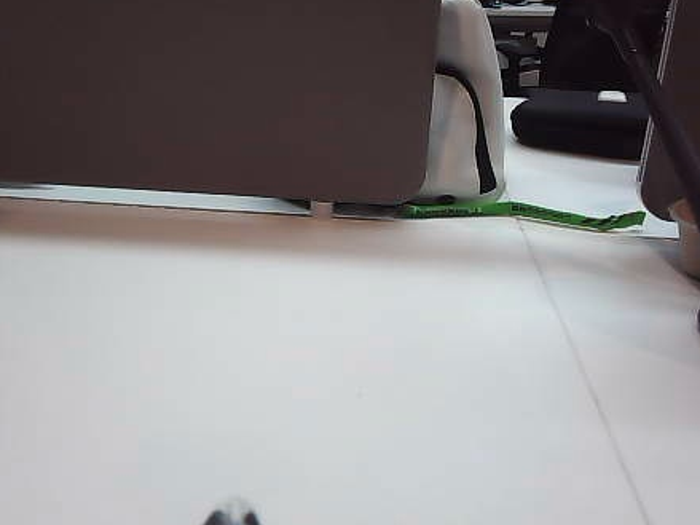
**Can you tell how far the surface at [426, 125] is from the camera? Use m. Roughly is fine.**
0.69 m

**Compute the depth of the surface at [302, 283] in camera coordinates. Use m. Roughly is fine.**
0.59 m

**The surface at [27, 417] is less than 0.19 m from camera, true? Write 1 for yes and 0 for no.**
0

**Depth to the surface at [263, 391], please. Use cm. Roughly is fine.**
45 cm

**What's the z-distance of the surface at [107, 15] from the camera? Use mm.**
661 mm

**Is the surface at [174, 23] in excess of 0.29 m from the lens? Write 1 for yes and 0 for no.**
1

